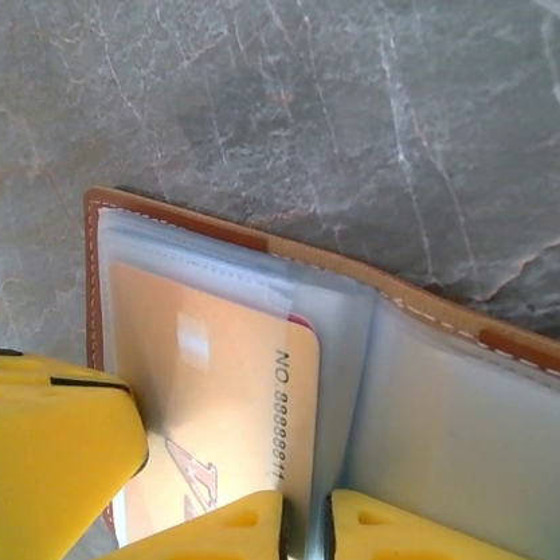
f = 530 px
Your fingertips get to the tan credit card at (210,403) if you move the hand 1.9 cm left, 1.5 cm up and 1.3 cm forward.
